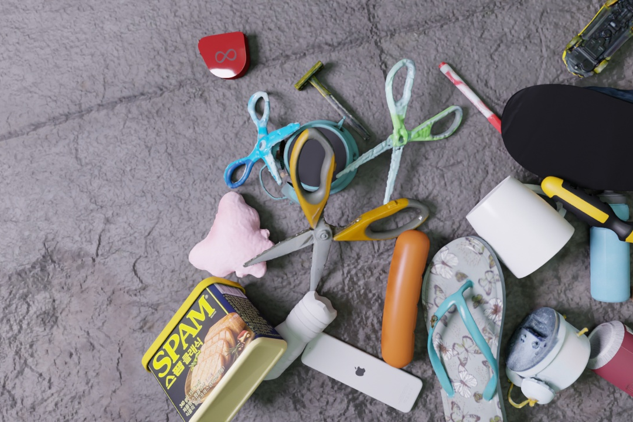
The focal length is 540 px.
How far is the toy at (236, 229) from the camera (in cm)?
63.3
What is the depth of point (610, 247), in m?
0.588
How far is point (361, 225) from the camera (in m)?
0.589
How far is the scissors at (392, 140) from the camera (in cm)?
60.0
